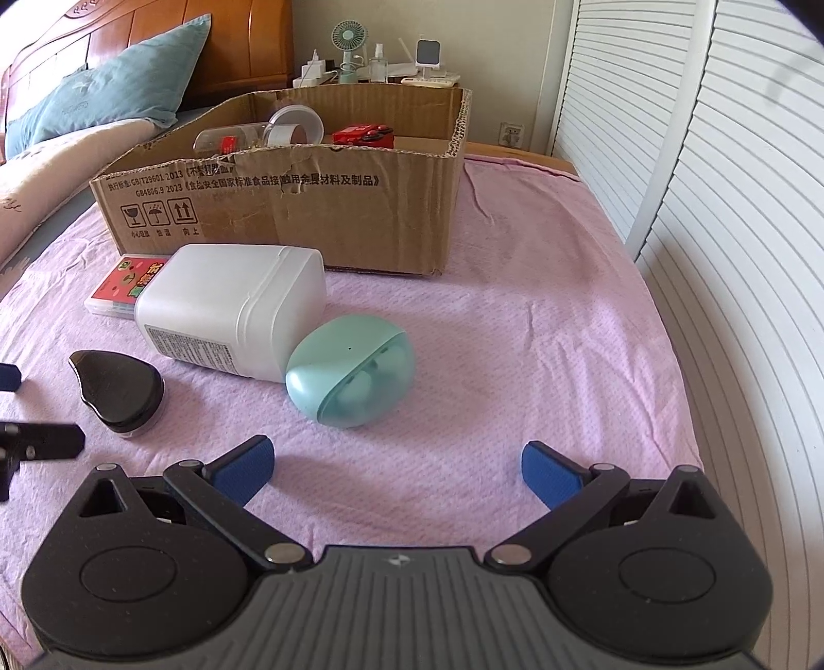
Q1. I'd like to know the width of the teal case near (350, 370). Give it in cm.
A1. 5.5 cm

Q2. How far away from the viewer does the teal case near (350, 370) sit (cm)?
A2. 15.1 cm

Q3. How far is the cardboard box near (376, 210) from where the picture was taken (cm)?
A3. 18.5 cm

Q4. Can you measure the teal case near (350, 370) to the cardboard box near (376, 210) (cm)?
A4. 8.7 cm

